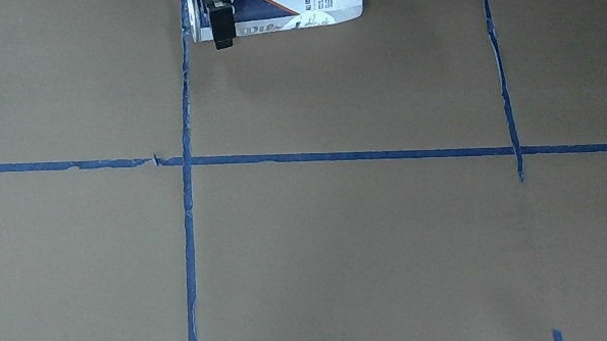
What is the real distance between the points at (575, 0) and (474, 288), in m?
0.422
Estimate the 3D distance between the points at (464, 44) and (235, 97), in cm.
31.0
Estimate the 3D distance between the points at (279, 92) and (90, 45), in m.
0.245
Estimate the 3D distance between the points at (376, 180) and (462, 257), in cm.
12.8
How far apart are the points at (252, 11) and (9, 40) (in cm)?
30.9
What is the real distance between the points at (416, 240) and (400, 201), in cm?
4.7
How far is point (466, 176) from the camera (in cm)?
84.2
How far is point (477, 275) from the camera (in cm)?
79.3
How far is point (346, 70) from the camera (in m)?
0.888
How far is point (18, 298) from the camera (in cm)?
76.0
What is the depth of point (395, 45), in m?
0.911
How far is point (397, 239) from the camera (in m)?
0.809
